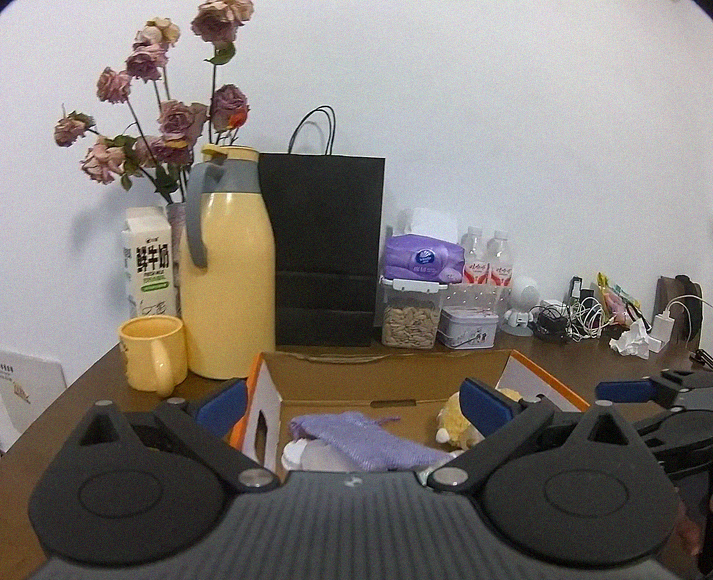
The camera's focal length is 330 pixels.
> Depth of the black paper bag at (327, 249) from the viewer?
547 millimetres
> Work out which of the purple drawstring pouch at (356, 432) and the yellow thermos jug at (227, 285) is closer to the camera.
The purple drawstring pouch
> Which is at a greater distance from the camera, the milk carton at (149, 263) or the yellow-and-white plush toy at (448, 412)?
The milk carton
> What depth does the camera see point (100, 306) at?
613 millimetres
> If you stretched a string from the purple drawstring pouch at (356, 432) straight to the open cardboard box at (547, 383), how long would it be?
229 millimetres
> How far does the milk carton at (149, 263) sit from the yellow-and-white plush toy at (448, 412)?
469 millimetres
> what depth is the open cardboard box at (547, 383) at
332 millimetres
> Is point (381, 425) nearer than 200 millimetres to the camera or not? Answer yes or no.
No
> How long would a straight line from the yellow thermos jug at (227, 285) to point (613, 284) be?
988 millimetres
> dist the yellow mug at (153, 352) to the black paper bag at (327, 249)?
319 millimetres
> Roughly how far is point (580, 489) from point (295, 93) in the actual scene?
705 millimetres
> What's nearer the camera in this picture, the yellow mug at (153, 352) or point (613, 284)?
The yellow mug at (153, 352)
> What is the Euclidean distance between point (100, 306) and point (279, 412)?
579 millimetres
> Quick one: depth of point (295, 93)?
567 millimetres
